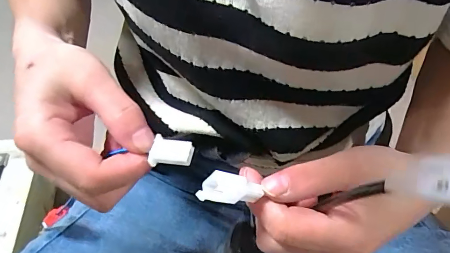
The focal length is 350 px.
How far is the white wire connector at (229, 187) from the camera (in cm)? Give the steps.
Endpoints: (202, 184), (264, 191)
Actual span ≈ 3.1 cm
Span in the image = √((264 − 202)² + (191 − 184)²) = 62 px
Depth = focal length × actual span ÷ span in the image = 350 × 3.1 ÷ 62 = 17.5 cm
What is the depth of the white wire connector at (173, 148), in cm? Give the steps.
Endpoints: (149, 151), (194, 151)
Actual span ≈ 2.2 cm
Span in the image = 194 − 149 = 45 px
Depth = focal length × actual span ÷ span in the image = 350 × 2.2 ÷ 45 = 17.1 cm
